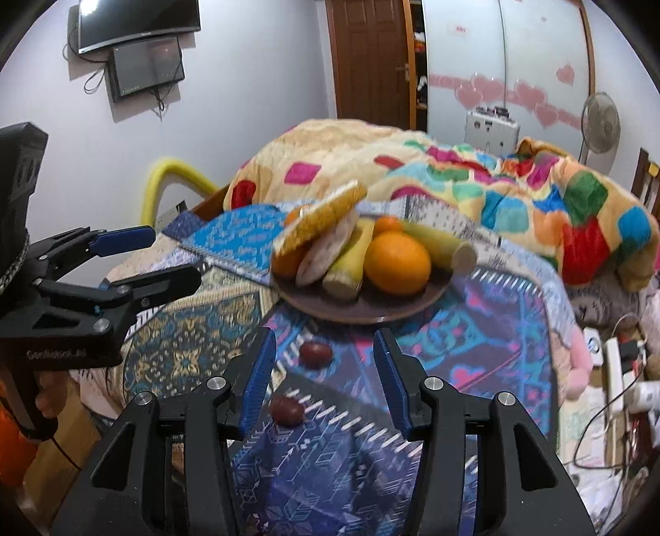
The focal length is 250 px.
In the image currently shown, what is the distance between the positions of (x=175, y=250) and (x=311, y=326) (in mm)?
275

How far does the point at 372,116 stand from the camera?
2248 mm

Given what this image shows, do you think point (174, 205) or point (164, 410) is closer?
point (164, 410)

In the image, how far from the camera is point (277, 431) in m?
0.151

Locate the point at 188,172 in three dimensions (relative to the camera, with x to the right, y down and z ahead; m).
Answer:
(-0.727, -0.549, 1.172)

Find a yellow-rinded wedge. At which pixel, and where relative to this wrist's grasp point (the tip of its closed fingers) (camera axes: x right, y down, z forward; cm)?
[317,218], offset (-0.5, -8.3, 8.2)

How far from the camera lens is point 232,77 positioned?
3.977 ft

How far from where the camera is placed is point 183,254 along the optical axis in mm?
348

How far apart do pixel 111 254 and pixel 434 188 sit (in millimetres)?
565

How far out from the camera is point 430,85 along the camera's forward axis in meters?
1.409

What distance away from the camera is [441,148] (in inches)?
33.06

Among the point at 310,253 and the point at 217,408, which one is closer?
the point at 217,408

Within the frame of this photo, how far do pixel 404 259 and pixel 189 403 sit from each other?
19.0 cm

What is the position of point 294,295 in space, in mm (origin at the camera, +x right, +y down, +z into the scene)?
(-26, 20, 236)

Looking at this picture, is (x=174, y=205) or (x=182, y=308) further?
(x=174, y=205)

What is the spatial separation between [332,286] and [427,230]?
0.111 metres

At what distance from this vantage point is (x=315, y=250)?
226mm

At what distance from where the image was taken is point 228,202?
750 millimetres

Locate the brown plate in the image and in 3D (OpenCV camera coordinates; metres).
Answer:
[433, 299], at (0.096, 0.022, 0.205)
